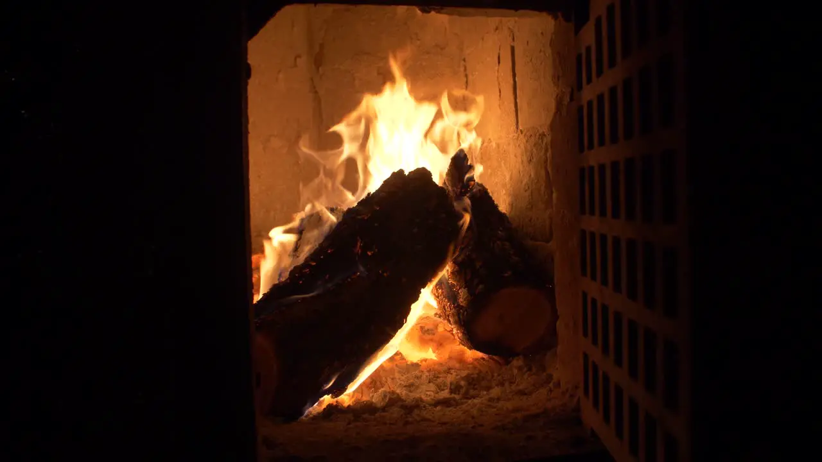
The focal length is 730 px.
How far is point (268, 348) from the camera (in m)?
0.54
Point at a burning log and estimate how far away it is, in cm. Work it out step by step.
Location: (351, 292)
Edges: (262, 412), (437, 186)
Span in pixels = √((437 − 262)² + (412 − 186)²) = 286 px
Actual span ≈ 23.6 cm
Depth = focal length × actual span ÷ span in pixels = 730 × 23.6 ÷ 286 = 60.2 cm
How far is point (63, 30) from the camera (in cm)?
39.2
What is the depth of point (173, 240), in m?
0.40
